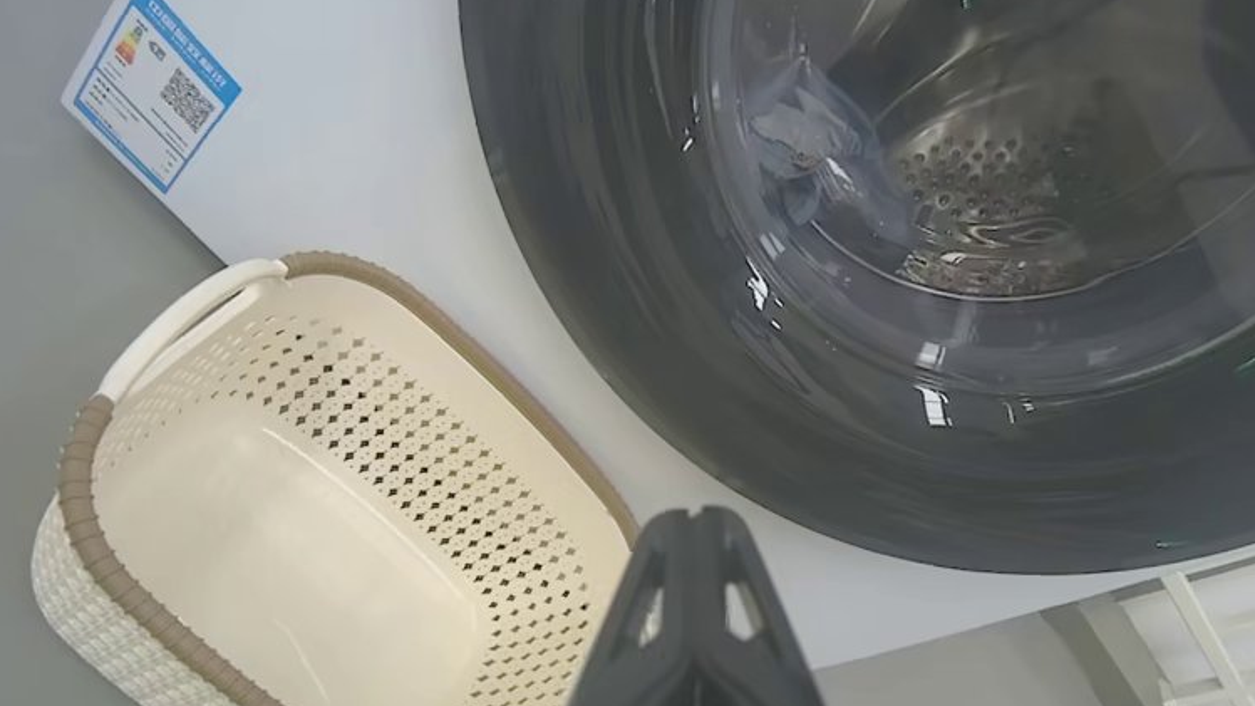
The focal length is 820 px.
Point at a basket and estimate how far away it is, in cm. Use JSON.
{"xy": [335, 535], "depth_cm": 51.1}
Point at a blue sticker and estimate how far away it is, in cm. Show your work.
Location: (156, 91)
Edge pixels: (106, 45), (209, 135)
Apparent size = sqrt((209 - 106)**2 + (135 - 45)**2) = 137 px
True size ~ 6.9 cm
Distance = focal length * true size / apparent size = 820 * 6.9 / 137 = 41.3 cm
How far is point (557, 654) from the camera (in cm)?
49.6
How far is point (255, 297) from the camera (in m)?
0.393
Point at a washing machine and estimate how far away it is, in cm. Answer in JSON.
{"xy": [1088, 188], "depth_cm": 37.9}
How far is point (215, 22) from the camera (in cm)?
40.2
